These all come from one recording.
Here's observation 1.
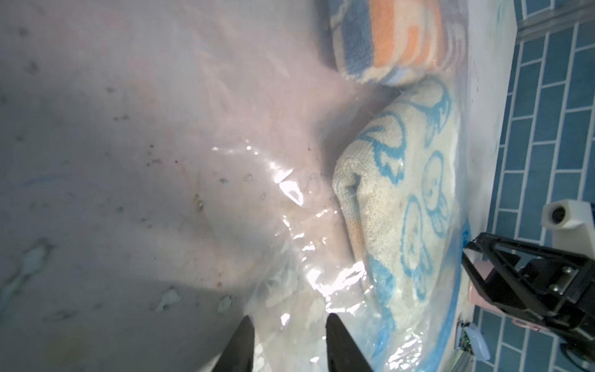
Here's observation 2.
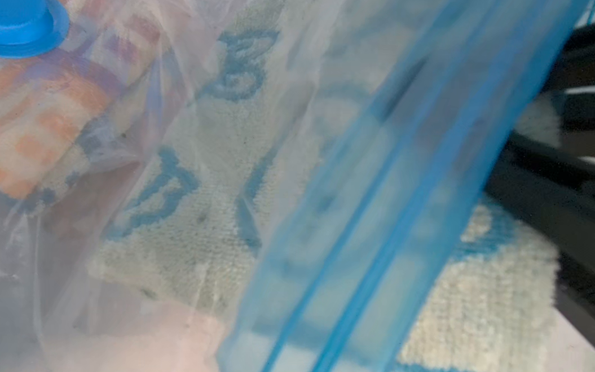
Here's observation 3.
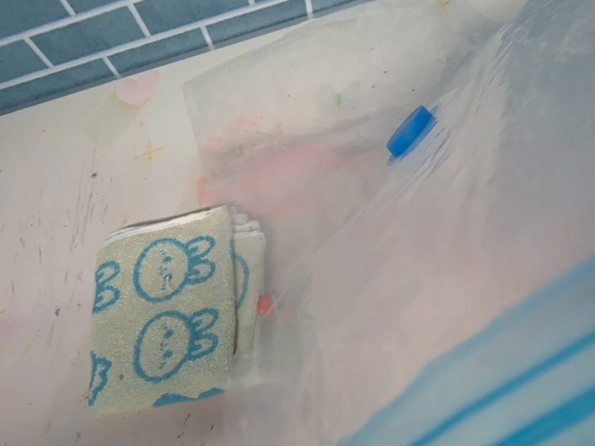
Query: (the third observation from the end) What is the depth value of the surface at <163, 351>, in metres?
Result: 0.078
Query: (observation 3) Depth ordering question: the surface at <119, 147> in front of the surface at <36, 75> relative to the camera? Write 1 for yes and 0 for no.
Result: 1
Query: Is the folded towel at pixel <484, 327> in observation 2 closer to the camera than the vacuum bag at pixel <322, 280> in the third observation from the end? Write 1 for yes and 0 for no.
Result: 1
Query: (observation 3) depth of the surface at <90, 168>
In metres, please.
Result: 0.385
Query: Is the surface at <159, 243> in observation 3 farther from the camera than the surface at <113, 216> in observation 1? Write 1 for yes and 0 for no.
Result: 1
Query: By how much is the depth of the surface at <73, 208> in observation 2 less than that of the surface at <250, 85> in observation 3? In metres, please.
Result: 0.179
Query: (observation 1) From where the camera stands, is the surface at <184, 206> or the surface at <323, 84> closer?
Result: surface at <184, 206>
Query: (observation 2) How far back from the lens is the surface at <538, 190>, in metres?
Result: 0.074
